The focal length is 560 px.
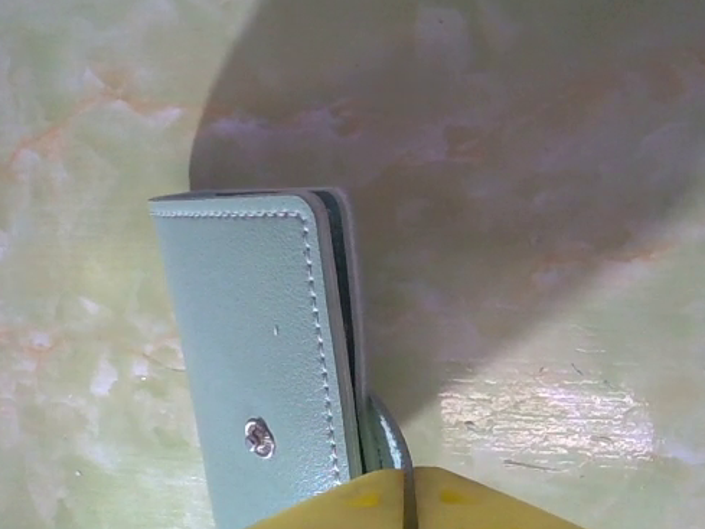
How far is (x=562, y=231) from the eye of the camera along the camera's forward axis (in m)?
0.139

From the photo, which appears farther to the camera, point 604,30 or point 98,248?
point 98,248

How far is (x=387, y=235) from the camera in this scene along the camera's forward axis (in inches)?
5.93

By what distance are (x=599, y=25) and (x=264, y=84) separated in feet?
0.275

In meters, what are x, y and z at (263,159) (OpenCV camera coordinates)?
(-0.024, -0.028, 0.155)

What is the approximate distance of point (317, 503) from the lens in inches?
3.06

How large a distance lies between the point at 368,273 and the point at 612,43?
0.270 ft

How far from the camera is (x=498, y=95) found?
5.34 inches

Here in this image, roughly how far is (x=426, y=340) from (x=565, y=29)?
0.282ft

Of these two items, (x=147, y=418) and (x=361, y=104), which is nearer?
(x=361, y=104)

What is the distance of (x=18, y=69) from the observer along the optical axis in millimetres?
168

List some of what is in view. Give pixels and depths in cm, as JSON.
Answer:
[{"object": "closed card holder", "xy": [258, 349], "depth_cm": 11.8}]

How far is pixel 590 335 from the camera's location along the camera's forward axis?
142mm

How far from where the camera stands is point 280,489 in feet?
0.428

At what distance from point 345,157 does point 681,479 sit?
126 millimetres

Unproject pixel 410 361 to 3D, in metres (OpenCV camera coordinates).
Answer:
(0.016, 0.027, 0.157)

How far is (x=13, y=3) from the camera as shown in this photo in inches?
6.43

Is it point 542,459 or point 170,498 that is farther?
point 170,498
